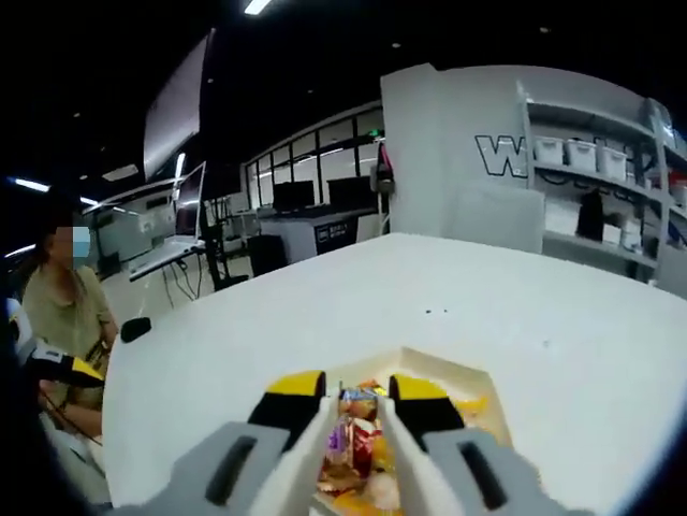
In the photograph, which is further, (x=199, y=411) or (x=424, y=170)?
(x=424, y=170)

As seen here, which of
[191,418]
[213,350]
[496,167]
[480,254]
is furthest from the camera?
[496,167]

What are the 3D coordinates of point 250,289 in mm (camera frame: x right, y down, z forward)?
(-274, 56, 546)

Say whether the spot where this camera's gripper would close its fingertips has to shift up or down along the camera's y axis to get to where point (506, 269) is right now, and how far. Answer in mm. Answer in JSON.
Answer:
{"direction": "up", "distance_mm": 53}

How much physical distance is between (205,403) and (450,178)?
2497 millimetres

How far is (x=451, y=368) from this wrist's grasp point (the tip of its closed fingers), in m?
0.151

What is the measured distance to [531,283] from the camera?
45.5cm

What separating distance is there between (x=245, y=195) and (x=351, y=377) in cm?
596.2

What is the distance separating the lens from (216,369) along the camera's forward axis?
0.266m

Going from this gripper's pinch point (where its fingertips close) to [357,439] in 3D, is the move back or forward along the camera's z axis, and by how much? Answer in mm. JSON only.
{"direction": "forward", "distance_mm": 20}

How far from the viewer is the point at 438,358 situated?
23.6cm

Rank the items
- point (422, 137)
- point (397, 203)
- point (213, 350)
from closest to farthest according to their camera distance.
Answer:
1. point (213, 350)
2. point (422, 137)
3. point (397, 203)

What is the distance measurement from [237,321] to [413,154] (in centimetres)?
242.8

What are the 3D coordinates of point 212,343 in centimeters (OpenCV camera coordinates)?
(-25.3, 13.3, 32.5)

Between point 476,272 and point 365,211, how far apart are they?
6.800 ft

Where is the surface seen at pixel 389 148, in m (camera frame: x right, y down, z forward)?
(0.400, -1.391, 2.327)

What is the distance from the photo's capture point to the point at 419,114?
6.505 feet

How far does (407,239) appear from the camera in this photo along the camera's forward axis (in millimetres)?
955

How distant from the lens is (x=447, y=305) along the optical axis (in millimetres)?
411

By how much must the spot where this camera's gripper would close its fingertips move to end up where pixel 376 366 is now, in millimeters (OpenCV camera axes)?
(15, 61, 123)

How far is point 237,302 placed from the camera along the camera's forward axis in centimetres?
47.6

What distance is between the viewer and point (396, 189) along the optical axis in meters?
2.455

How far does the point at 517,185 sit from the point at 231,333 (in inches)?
100.05

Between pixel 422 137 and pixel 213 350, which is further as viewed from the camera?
pixel 422 137

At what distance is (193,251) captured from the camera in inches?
20.86

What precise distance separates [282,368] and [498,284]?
19.81 inches

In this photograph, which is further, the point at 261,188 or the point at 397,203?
the point at 261,188
